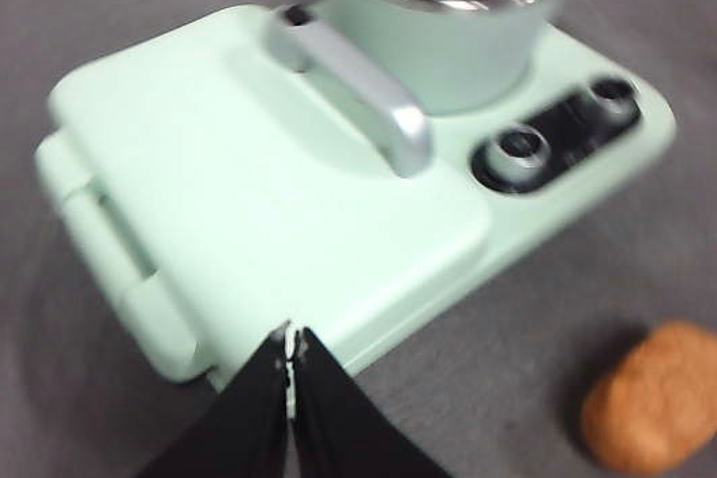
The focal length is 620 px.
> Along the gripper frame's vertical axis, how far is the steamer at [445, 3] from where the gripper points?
up 54 millimetres
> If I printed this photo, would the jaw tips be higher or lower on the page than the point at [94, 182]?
lower
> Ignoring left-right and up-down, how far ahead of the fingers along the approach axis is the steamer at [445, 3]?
254 millimetres
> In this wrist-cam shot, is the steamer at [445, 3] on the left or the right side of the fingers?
right
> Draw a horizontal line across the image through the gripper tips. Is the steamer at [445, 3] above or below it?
above
